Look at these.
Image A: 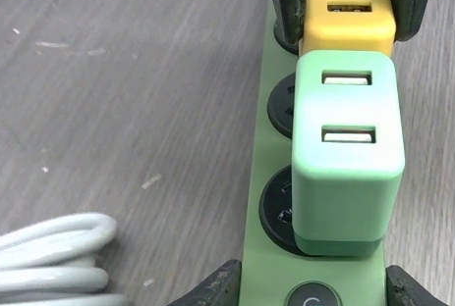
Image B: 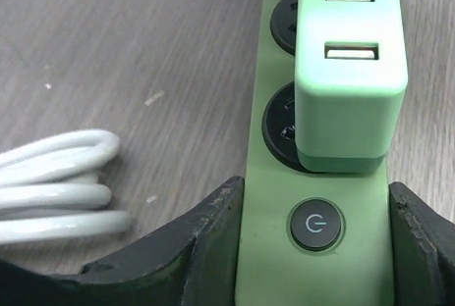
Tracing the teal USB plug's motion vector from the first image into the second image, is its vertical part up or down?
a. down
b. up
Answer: b. up
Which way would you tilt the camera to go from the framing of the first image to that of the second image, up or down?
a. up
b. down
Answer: b. down
